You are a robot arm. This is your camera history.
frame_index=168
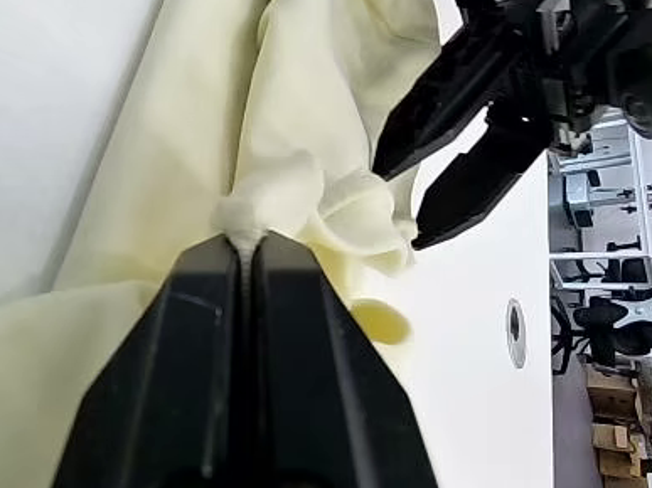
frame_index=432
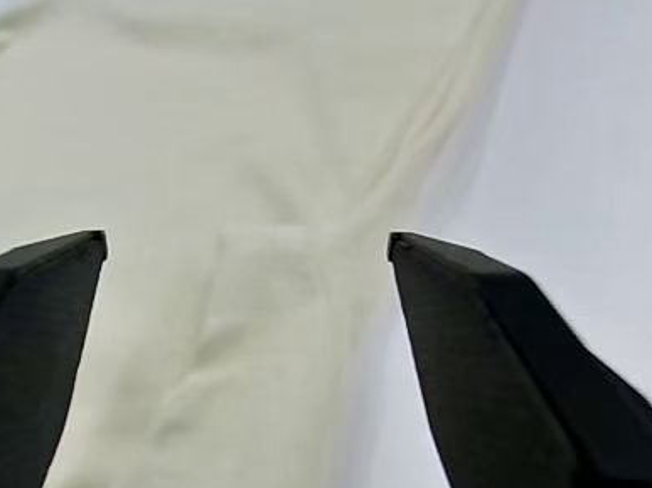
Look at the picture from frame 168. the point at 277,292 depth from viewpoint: 7.1 centimetres
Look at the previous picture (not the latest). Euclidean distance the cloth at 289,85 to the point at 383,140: 5.2 centimetres
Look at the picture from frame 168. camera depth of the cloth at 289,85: 18.9 centimetres
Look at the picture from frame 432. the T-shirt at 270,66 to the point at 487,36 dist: 10.1 centimetres
